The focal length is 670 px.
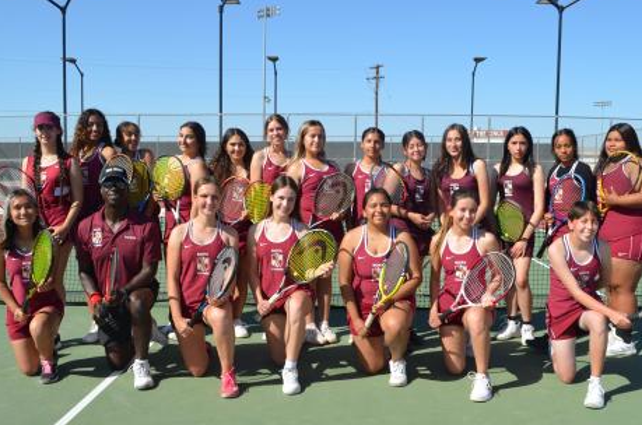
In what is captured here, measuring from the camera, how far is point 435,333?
536cm

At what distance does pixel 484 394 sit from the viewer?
12.7 ft

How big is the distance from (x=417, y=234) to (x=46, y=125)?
2.74 m

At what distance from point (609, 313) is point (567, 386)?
584mm

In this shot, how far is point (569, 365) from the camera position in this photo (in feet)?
13.5

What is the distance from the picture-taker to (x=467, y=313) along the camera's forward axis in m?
4.10

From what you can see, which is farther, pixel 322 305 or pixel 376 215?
pixel 322 305

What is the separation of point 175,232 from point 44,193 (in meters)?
1.14

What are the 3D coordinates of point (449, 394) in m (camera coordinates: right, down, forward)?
(0.77, 1.10, 3.97)

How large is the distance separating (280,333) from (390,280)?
844 mm

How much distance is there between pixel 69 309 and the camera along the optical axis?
242 inches

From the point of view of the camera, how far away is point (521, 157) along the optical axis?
4.94 meters

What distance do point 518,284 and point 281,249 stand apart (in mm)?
1871

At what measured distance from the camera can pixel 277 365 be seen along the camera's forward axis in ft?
14.8

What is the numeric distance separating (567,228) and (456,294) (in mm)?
1112

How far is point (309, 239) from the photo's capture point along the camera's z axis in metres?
4.19

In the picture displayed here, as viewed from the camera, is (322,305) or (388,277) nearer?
(388,277)

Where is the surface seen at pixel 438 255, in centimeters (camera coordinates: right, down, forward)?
(77, 28, 433)

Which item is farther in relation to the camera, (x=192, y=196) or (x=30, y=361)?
(x=192, y=196)

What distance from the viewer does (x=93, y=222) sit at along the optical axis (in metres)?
4.38

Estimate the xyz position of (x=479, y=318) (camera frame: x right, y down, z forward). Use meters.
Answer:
(0.97, 0.65, 4.03)
